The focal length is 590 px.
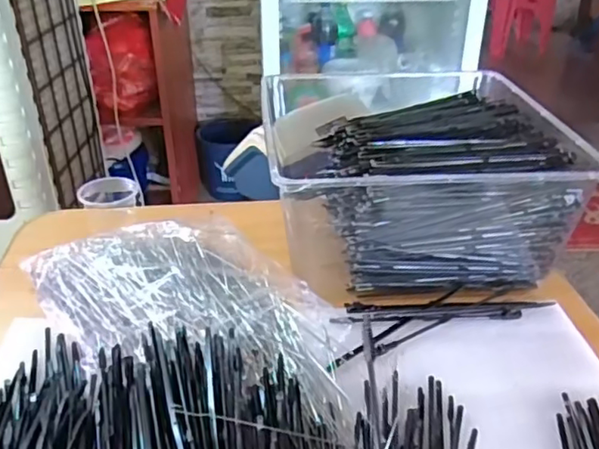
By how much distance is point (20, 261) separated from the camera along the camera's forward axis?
0.613 m

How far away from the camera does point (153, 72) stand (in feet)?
5.534

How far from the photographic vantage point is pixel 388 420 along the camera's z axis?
438 mm

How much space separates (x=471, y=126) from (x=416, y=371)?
0.952 ft

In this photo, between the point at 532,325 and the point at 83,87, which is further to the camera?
the point at 83,87

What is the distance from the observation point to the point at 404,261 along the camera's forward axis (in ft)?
1.871

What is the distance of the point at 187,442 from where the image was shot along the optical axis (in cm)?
36.8

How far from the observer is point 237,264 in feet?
1.971

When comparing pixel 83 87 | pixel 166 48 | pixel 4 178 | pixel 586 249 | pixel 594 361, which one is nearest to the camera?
pixel 594 361

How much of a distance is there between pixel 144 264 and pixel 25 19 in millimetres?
752

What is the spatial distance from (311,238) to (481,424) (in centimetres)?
23.7

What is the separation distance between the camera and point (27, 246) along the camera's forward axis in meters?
0.643

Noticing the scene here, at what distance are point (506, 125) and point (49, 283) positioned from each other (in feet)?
1.613

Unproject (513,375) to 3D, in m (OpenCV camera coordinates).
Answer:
(0.176, 0.124, 0.490)

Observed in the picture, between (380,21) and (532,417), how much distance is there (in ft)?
5.760

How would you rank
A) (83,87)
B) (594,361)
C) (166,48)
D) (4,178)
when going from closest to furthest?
1. (594,361)
2. (4,178)
3. (83,87)
4. (166,48)

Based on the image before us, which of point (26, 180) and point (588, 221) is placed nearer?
point (26, 180)

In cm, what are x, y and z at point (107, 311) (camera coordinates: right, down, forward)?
(-16.8, 7.6, 51.2)

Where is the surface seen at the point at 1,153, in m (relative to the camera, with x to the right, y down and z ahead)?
(-0.552, -0.133, 1.080)

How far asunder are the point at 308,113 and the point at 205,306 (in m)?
0.511

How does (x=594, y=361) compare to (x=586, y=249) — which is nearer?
(x=594, y=361)

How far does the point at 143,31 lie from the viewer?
1629 mm

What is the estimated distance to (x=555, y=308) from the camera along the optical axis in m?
0.559
